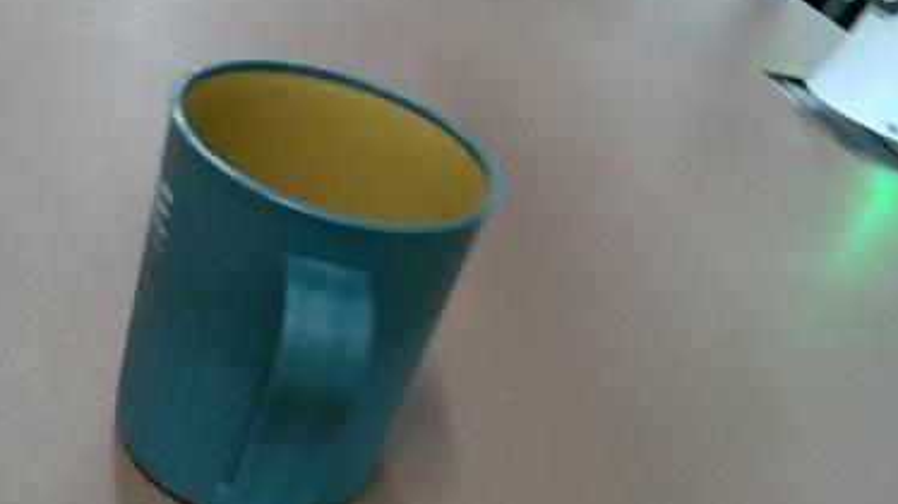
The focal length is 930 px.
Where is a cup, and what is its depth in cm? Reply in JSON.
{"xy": [370, 226], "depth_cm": 18.4}
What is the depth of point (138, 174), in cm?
36.6
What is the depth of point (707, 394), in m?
0.35
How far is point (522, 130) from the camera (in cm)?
54.0
